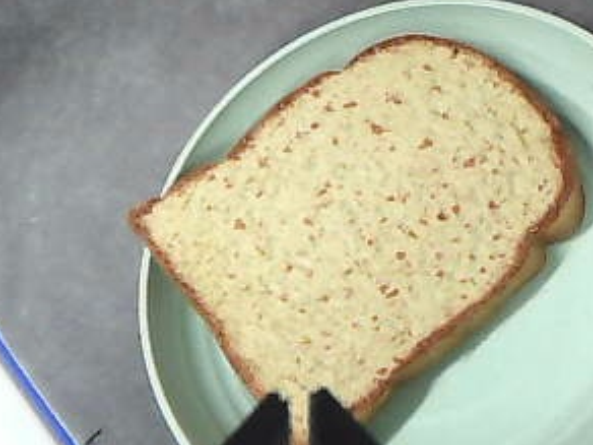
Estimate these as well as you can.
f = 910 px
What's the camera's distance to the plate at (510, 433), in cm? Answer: That's 29.7cm.
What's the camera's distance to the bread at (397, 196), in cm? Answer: That's 31.8cm.
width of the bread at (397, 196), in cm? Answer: I'd say 13.7cm.
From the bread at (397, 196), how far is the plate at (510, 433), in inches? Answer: Best guess: 3.4in.
